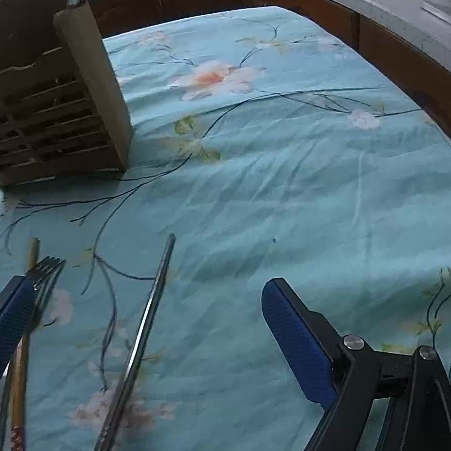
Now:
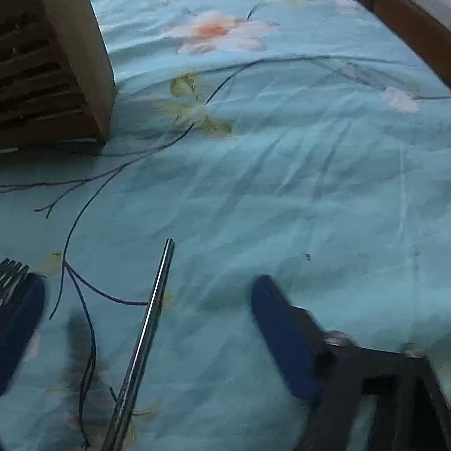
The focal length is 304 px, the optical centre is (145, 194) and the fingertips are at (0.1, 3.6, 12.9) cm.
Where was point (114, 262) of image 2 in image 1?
[132, 252]
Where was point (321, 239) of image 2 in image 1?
[287, 228]
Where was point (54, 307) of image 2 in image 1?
[85, 286]
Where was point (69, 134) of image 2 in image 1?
[97, 165]
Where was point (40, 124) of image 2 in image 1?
[75, 156]
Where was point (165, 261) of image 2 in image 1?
[168, 249]
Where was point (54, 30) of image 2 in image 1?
[87, 84]
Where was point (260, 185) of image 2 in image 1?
[241, 193]
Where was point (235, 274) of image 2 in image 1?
[220, 254]
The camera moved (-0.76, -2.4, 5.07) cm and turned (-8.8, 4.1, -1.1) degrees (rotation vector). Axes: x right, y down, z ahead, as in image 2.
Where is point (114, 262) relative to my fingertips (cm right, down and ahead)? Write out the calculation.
In image 1: (132, 252)
Lens distortion: small
With the camera's turn undone = (132, 252) rotated by (8.8, -4.1, 1.1) degrees = (110, 204)
Parallax in y = 204 - 262 = -58 px
Pixels from centre = 204 - 194 = 10 px
Depth = (focal length * move down - pixels from centre * move ahead) / parallax = (304 * (-2.4) - 10 * 5.07) / (-58) = (-729.6 - 50.7) / (-58) = -780.3 / (-58) = 13.5 cm
Right of the camera = (x - centre x) * depth / focal length = (114 - 145) * 13.5 / 304 = -1.4 cm
Down from the camera = (y - centre y) * depth / focal length = (262 - 194) * 13.5 / 304 = 3.0 cm
From the fingertips = (right, down, depth) - fingertips = (-1.4, 3.0, 13.5) - (0.1, 3.6, 12.9) = (-1.5, -0.6, 0.6) cm
Between the fingers? maybe
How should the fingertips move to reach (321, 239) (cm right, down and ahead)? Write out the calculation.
In image 1: (287, 228)
Lens distortion: too large to triangulate
Depth by eye ≈ 11.5 cm
Right of the camera ≈ 7.6 cm
Down from the camera ≈ 2.0 cm
From the fingertips = (right, down, depth) - fingertips = (7.6, 2.0, 11.5) - (0.1, 3.6, 12.9) = (7.5, -1.6, -1.4) cm
Between the fingers? no
